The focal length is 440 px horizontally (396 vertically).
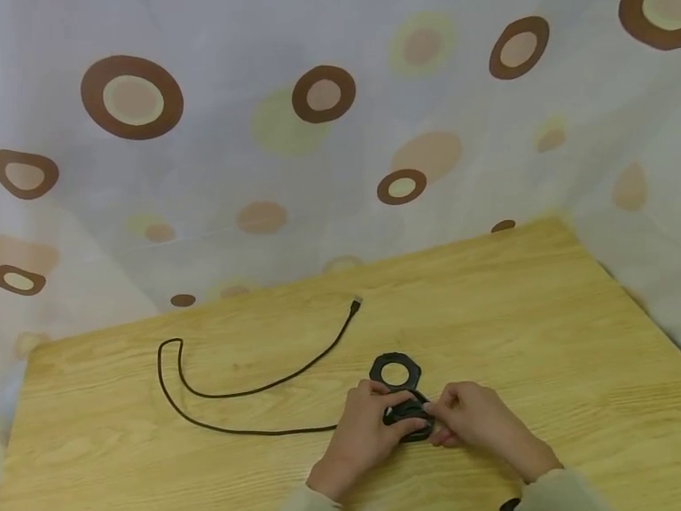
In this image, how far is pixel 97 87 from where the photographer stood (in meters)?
0.435

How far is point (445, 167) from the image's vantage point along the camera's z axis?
2.164 feet

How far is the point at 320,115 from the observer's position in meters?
0.527

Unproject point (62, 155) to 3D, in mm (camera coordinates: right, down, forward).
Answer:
(-314, -126, 473)

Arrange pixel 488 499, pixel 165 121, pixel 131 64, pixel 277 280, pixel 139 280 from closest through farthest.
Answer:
pixel 131 64 → pixel 165 121 → pixel 488 499 → pixel 139 280 → pixel 277 280

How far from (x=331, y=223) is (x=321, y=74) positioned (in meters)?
0.258

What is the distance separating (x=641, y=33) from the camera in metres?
0.525

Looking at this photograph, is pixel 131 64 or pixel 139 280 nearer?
pixel 131 64

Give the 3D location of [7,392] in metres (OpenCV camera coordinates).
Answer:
(-0.548, 0.251, 0.661)

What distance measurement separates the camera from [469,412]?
0.492 meters

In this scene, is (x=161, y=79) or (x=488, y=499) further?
(x=488, y=499)

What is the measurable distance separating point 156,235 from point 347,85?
1.112 feet

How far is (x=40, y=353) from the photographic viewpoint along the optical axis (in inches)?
28.82

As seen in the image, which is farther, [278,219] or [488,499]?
[278,219]

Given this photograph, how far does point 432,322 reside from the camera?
0.703m

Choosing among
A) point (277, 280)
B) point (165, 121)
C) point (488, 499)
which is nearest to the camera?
point (165, 121)

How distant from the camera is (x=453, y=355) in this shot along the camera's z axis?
0.661m

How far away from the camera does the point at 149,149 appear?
49.3 centimetres

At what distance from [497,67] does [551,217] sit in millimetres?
344

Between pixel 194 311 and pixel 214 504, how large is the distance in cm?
34.8

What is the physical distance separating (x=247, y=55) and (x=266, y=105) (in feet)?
0.196

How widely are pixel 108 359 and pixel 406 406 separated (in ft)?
1.677

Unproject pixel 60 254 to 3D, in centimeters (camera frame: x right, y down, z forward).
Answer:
(-39.7, -0.2, 58.6)
